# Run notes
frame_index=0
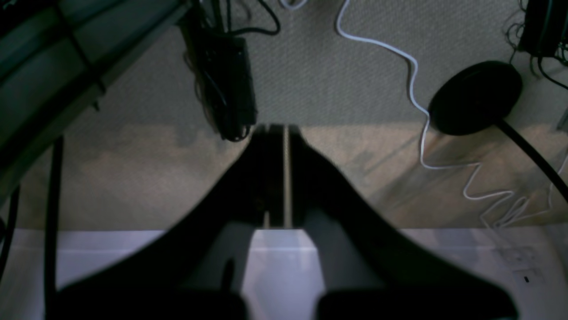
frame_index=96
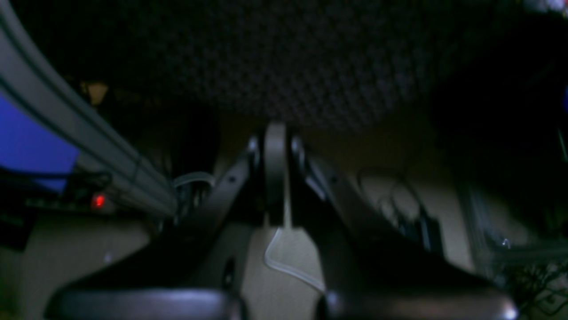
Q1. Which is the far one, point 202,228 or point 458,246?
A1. point 458,246

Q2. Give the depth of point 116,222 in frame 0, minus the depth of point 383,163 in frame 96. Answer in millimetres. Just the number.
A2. 476

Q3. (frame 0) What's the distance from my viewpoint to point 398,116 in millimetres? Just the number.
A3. 566

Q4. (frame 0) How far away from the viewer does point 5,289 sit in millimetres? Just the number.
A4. 836

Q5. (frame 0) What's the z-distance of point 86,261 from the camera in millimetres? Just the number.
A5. 971

